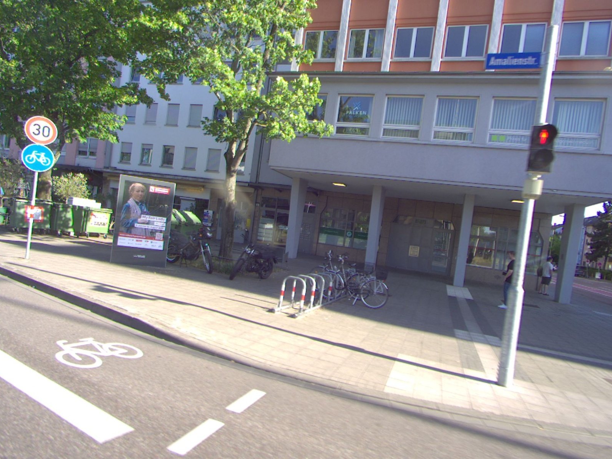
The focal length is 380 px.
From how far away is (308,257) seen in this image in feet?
69.9

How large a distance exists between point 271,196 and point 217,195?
403 centimetres

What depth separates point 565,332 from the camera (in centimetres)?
923

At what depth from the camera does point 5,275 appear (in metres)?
7.47

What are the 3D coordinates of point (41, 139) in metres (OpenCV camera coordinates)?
(-5.95, -1.94, 8.71)

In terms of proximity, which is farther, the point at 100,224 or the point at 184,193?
the point at 184,193

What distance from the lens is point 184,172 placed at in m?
27.3

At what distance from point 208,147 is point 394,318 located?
2164 centimetres

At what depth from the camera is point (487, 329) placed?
853 cm

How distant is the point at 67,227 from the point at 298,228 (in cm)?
1018

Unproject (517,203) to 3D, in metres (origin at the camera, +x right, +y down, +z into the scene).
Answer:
(9.74, -1.16, 17.13)

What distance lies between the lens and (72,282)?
279 inches

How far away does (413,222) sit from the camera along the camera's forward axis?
70.8ft

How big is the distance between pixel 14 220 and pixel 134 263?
7.45 metres

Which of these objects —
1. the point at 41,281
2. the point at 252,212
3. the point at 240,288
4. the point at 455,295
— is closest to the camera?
the point at 41,281

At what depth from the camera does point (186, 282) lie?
354 inches

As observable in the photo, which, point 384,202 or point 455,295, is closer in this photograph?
point 455,295

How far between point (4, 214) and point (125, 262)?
427 inches

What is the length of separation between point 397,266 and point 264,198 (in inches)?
389

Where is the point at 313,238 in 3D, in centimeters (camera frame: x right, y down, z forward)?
(49, 54, 2369)

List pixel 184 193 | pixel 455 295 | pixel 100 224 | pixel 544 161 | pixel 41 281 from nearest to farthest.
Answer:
pixel 544 161 < pixel 41 281 < pixel 455 295 < pixel 100 224 < pixel 184 193

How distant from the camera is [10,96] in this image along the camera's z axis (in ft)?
49.4

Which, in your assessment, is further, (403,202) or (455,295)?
(403,202)
